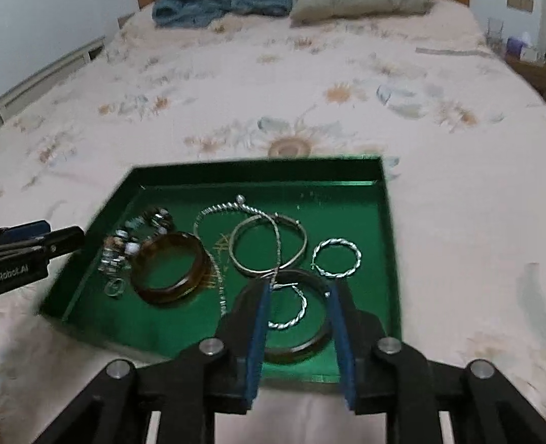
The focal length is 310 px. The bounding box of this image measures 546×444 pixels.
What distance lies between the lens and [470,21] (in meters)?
0.784

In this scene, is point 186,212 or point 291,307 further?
point 186,212

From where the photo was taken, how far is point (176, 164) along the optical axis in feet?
1.133

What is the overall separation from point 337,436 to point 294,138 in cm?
33.8

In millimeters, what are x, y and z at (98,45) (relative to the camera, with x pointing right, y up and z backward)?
(-1278, 1209, -1695)

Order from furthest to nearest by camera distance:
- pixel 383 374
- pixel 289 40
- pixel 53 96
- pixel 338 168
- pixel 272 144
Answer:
pixel 53 96, pixel 289 40, pixel 272 144, pixel 338 168, pixel 383 374

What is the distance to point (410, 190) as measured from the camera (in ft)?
0.962

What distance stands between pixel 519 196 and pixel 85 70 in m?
1.550

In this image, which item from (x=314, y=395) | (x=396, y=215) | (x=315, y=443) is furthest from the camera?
(x=396, y=215)

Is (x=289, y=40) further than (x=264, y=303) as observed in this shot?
Yes

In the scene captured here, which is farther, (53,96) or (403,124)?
(53,96)

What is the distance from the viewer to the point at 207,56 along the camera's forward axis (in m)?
0.839

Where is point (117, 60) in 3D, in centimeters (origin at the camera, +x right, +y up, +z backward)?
(-71.3, 69.9, -113.0)

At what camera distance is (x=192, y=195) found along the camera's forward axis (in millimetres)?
346

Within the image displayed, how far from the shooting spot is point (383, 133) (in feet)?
1.246

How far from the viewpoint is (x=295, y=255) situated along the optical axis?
0.253m

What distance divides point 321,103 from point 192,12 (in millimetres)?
1076

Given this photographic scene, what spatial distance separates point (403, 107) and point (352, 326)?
1.439 feet

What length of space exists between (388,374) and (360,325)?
0.067ft

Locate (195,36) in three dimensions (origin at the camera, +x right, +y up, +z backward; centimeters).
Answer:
(-33.5, 75.6, -109.5)

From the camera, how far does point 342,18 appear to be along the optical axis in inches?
35.95

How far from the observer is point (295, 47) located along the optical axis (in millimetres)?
769

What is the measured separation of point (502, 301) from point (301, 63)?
641mm
